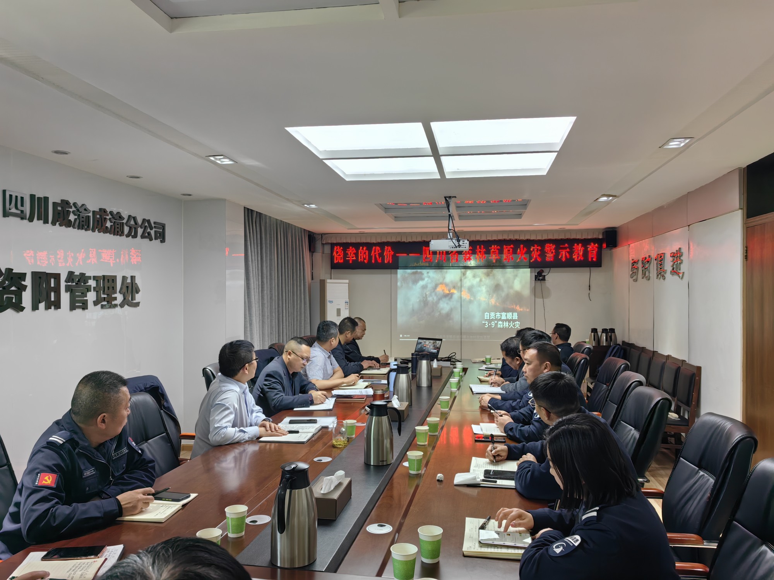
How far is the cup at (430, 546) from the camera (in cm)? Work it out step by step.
Opposite edges: (430, 525), (430, 563)
Real size ≈ 11.2 cm
Size in the image = 563 - 525 = 38 px
Focal length ≈ 600 px
Distance = focal length × real size / size in the image = 600 × 11.2 / 38 = 176.8 cm
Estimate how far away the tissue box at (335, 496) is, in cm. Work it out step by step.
Opposite edges: (324, 476), (324, 519)
Real size ≈ 15.5 cm
Size in the image = 519 - 476 = 43 px
Distance = focal length × real size / size in the image = 600 × 15.5 / 43 = 216.3 cm
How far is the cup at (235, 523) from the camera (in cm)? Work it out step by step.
Opposite edges: (236, 504), (236, 537)
Real size ≈ 10.6 cm
Size in the image = 537 - 504 = 33 px
Distance = focal length × real size / size in the image = 600 × 10.6 / 33 = 192.7 cm
